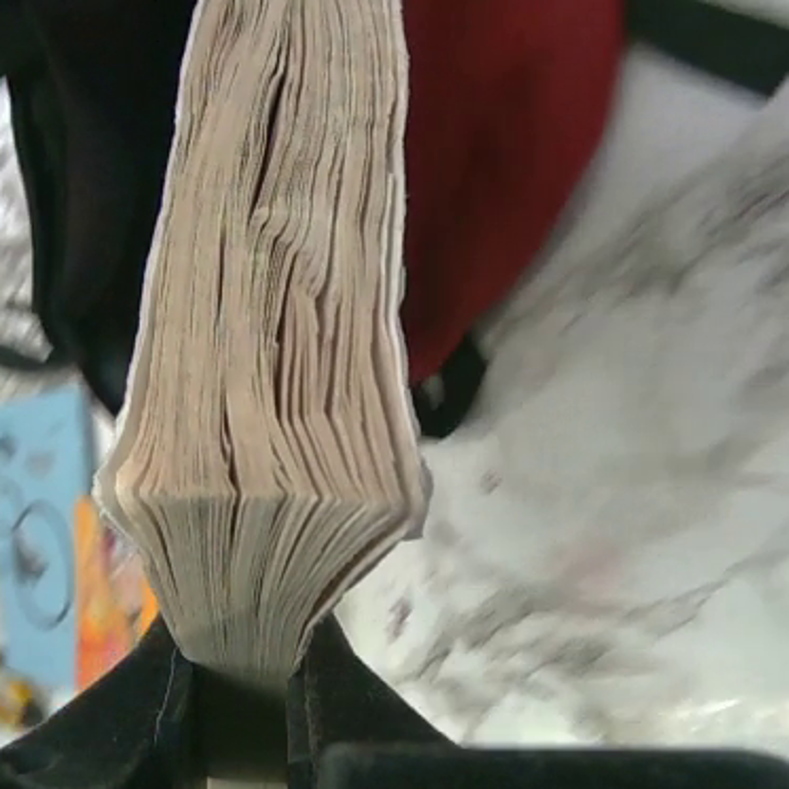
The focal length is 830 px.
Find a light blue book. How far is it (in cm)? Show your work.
Pixel: (39, 438)
Edge pixels: (34, 396), (56, 690)
Size in the image = sqrt((56 - 34)^2 + (690 - 396)^2) = 295 px
True size: about 21.5 cm
Distance = focal length * true size / size in the image = 830 * 21.5 / 295 = 60.5 cm
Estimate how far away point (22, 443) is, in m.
0.615
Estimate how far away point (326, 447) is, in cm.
9.7
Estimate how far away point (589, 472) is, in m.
0.317
